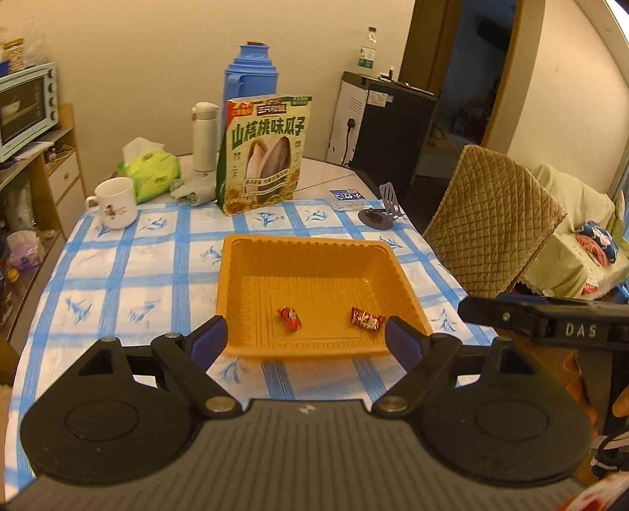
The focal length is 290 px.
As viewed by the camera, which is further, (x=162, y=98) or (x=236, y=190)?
(x=162, y=98)

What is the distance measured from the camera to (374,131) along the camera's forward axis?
100.3 cm

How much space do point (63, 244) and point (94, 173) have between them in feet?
1.28

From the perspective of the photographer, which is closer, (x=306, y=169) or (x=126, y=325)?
(x=126, y=325)

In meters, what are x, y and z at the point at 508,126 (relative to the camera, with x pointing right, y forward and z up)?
(1.388, 1.542, 0.838)

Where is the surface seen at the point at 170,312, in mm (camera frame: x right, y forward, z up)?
(-198, 388, -93)

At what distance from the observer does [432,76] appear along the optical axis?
7.233ft

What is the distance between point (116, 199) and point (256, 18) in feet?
3.10

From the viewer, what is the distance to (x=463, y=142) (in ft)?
11.15

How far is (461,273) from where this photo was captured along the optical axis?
94.4 cm

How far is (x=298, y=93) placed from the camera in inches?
45.19

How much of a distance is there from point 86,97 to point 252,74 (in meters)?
0.95

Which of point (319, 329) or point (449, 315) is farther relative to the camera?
point (449, 315)

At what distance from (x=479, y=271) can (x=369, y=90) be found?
2.406ft

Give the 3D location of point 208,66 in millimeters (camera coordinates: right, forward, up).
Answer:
(-400, 986, 744)

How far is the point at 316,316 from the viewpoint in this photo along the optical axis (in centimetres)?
43.1

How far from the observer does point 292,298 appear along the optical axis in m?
0.45

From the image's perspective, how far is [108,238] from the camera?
484 millimetres

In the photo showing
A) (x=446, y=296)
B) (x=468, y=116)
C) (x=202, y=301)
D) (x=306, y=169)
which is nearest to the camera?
(x=202, y=301)

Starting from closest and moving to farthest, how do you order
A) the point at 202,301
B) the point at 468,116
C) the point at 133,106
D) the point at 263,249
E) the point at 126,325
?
the point at 126,325 → the point at 202,301 → the point at 263,249 → the point at 133,106 → the point at 468,116

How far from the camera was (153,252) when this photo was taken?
1.567 ft

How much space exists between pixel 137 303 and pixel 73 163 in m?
1.11

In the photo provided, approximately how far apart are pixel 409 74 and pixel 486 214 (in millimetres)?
2141
